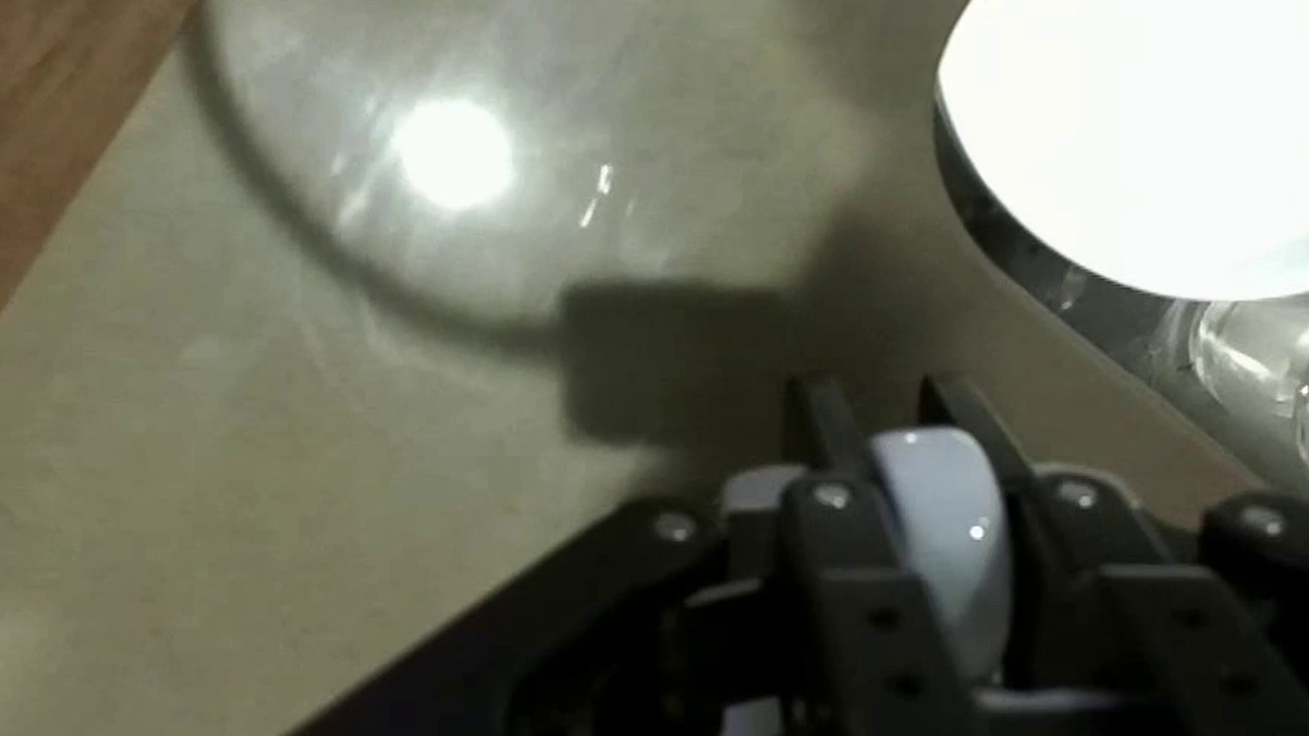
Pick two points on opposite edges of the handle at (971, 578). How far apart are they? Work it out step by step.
Actual span ≈ 3.0 cm
Edge pixels: (920, 427), (1001, 665)
Span in the image = √((1001 - 920)² + (665 - 427)²) = 251 px
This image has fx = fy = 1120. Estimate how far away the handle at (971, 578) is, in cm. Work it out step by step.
Depth = focal length · actual span / span in the image = 1120 · 3.0 / 251 = 13.4 cm
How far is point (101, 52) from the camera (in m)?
1.039
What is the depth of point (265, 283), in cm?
18.4
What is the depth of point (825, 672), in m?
0.091
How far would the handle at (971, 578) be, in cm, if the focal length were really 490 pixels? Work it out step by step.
Depth = focal length · actual span / span in the image = 490 · 3.0 / 251 = 5.9 cm
